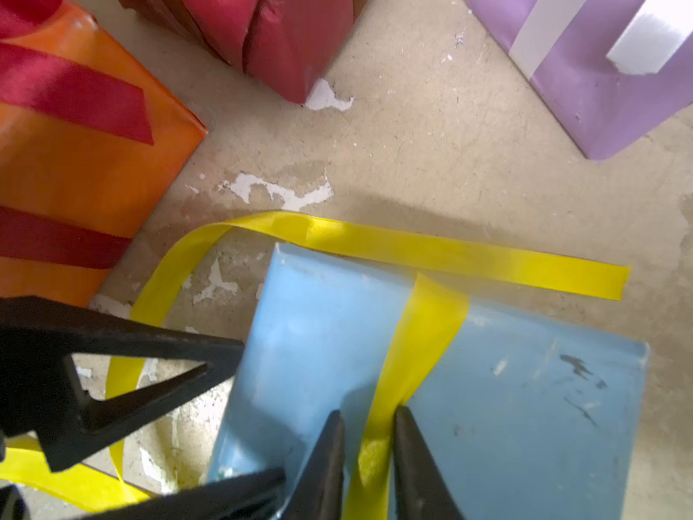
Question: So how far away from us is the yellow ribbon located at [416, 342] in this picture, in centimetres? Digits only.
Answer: 8.8

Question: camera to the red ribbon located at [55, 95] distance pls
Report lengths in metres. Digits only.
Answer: 0.115

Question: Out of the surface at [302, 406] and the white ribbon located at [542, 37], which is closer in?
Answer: surface at [302, 406]

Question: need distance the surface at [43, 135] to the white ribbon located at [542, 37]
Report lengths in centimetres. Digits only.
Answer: 23.2

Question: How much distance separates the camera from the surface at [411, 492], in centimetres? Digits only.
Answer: 6.3

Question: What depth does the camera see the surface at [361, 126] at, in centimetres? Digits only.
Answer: 17.7

